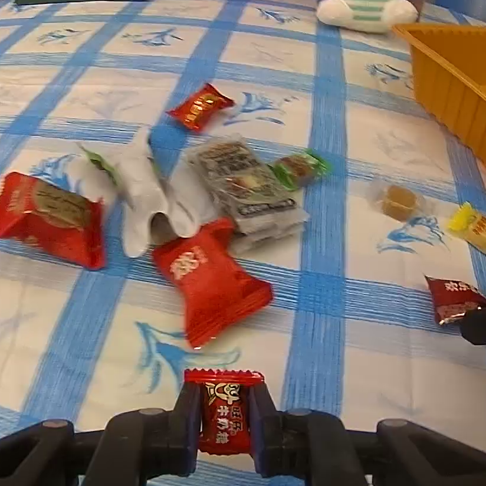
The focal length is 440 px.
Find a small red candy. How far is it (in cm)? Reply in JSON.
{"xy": [31, 211], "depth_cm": 20.9}
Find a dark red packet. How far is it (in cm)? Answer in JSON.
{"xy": [225, 424], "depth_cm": 13.1}
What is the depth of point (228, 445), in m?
0.129
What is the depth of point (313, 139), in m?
0.314
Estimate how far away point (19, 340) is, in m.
0.208
